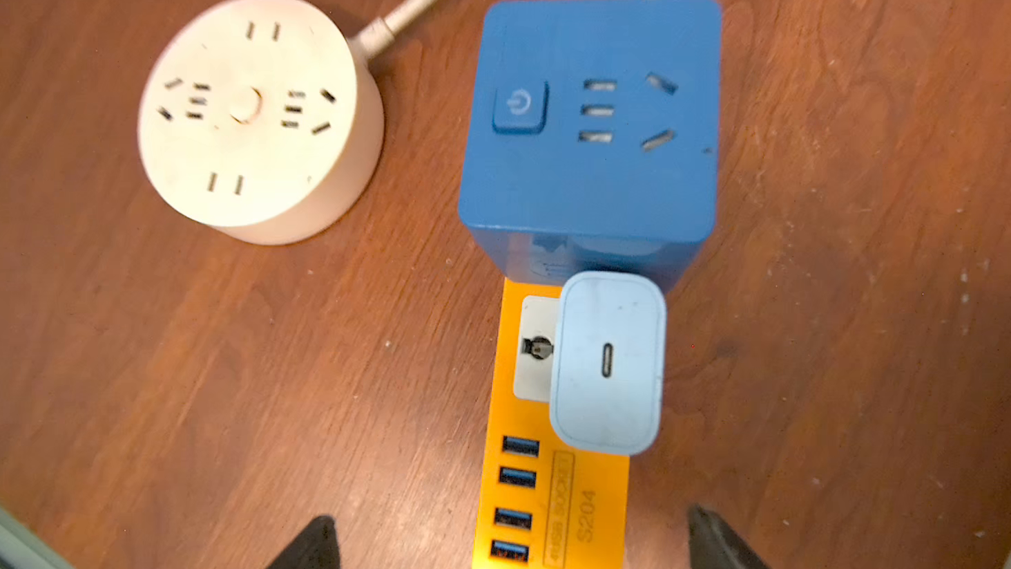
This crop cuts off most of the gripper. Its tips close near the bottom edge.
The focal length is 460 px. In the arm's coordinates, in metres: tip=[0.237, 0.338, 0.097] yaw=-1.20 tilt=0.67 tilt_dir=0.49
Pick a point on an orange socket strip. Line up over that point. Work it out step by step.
Orange socket strip: at (584, 516)
Going straight down, the gripper lands at: (540, 482)
Error right in the picture ≈ 0.015 m
Error up in the picture ≈ -0.009 m
Picture right, in the arm's axes = (cos(yaw), sin(yaw)) = (cos(-1.20), sin(-1.20)) = (0.362, -0.932)
Picture up, in the arm's axes = (-sin(yaw), cos(yaw)) = (0.932, 0.362)
Move = error right * picture right + error up * picture up = 0.015 * (0.362, -0.932) + (-0.009) * (0.932, 0.362) = (-0.003, -0.017) m
New position = tip + move = (0.237, 0.338) + (-0.003, -0.017) = (0.234, 0.321) m
Distance to move = sqrt((-0.003)^2 + (-0.017)^2) = 0.017 m
Lined up before moving (within 0.02 m)? 0.017 < 0.02, so yes
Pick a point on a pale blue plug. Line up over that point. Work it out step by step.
Pale blue plug: at (608, 362)
Going straight down, the gripper lands at: (540, 482)
Error right in the picture ≈ 0.020 m
Error up in the picture ≈ 0.035 m
Picture right, in the arm's axes = (cos(yaw), sin(yaw)) = (cos(-1.20), sin(-1.20)) = (0.362, -0.932)
Picture up, in the arm's axes = (-sin(yaw), cos(yaw)) = (0.932, 0.362)
Move = error right * picture right + error up * picture up = 0.020 * (0.362, -0.932) + 0.035 * (0.932, 0.362) = (0.040, -0.006) m
New position = tip + move = (0.237, 0.338) + (0.040, -0.006) = (0.277, 0.332) m
Distance to move = sqrt(0.040^2 + (-0.006)^2) = 0.040 m
Lined up before moving (within 0.02 m)? 0.040 >= 0.02, so no
